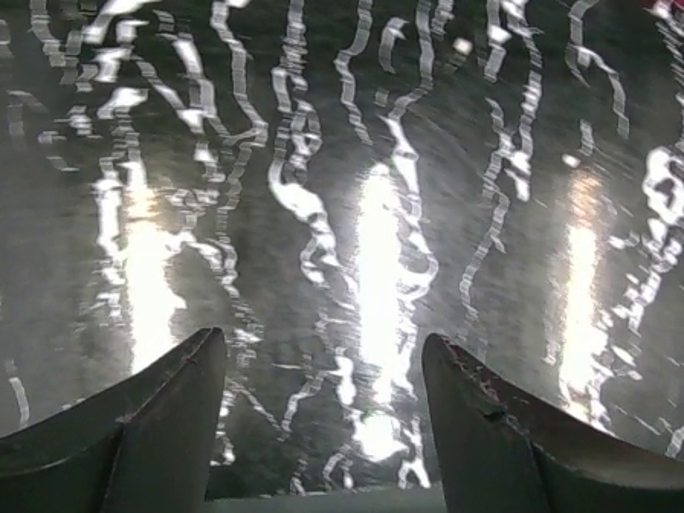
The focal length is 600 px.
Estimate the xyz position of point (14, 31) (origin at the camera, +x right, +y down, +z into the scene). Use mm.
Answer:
(-163, -112, 293)

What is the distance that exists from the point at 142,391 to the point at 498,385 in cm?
6.2

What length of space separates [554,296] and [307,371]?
15.3cm

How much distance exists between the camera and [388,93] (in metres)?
0.32

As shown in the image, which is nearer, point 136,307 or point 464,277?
point 136,307

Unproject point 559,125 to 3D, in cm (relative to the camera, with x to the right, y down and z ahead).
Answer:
(12.3, -7.4, 34.0)

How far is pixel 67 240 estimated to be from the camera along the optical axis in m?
0.31

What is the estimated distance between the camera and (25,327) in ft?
1.03

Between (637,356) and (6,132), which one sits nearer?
(6,132)

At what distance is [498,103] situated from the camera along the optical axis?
1.093 feet

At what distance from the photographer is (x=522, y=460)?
76 millimetres

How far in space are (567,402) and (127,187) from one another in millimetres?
287

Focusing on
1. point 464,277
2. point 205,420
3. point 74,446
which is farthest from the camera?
point 464,277

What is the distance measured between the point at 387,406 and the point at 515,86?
19.7 centimetres

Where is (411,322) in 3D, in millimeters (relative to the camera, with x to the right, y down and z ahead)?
(40, 39, 345)

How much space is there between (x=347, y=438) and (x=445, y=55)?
8.83 inches

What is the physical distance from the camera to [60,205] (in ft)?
1.01

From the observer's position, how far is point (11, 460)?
6.8 cm

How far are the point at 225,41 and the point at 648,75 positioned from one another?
23.8cm

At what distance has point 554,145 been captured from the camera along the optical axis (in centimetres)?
34.1

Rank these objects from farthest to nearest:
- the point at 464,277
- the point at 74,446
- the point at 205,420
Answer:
the point at 464,277 → the point at 205,420 → the point at 74,446

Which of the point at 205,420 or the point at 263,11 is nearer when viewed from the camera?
the point at 205,420

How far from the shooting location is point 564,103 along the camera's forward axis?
1.110 ft
